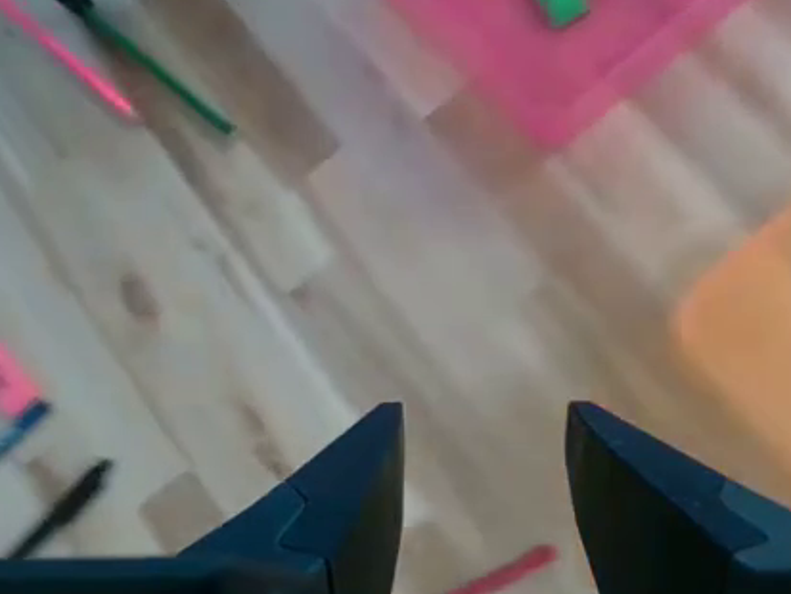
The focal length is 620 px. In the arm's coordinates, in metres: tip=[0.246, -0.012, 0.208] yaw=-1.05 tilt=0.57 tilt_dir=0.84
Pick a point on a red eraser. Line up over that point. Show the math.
Red eraser: pixel (6, 386)
Spot straight below the gripper: (536, 431)
Gap right in the picture ~ -0.312 m
Gap up in the picture ~ 0.025 m
Picture right, in the arm's axes = (cos(yaw), sin(yaw)) = (cos(-1.05), sin(-1.05)) = (0.498, -0.867)
Picture up, in the arm's axes = (-sin(yaw), cos(yaw)) = (0.867, 0.498)
Move = gap right * picture right + gap up * picture up = -0.312 * (0.498, -0.867) + 0.025 * (0.867, 0.498) = (-0.134, 0.283) m
Target = tip + move = (0.246, -0.012) + (-0.134, 0.283) = (0.112, 0.271) m
Distance to move = sqrt((-0.134)**2 + 0.283**2) = 0.313 m
Already lined up (within 0.02 m)? 0.313 >= 0.02, so no
